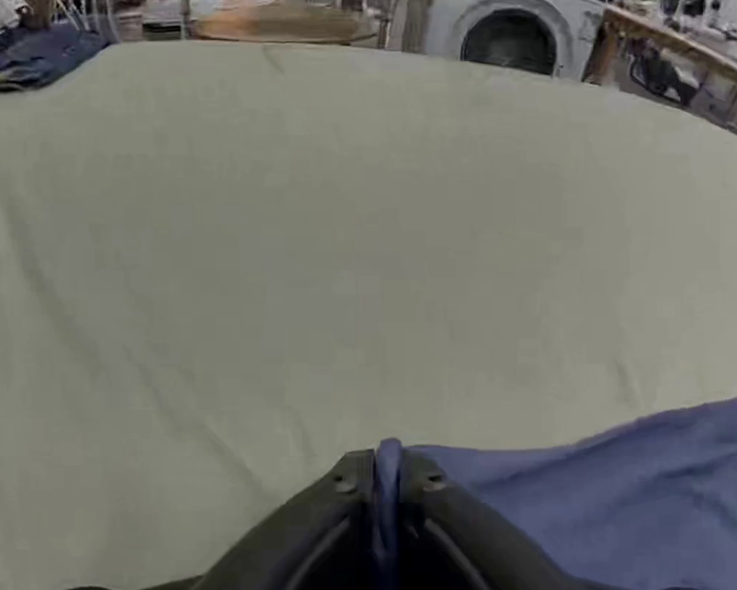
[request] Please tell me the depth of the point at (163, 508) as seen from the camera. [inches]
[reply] It's about 6.7 in away.
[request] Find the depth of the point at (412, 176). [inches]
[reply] The camera is 15.3 in from the point at (412, 176).
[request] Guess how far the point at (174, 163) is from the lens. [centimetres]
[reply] It's 36.0 cm away.
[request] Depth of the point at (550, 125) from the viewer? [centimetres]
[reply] About 54.7 cm from the camera.
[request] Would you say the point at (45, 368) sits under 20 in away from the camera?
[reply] yes
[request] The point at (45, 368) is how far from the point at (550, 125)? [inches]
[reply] They're about 25.9 in apart.
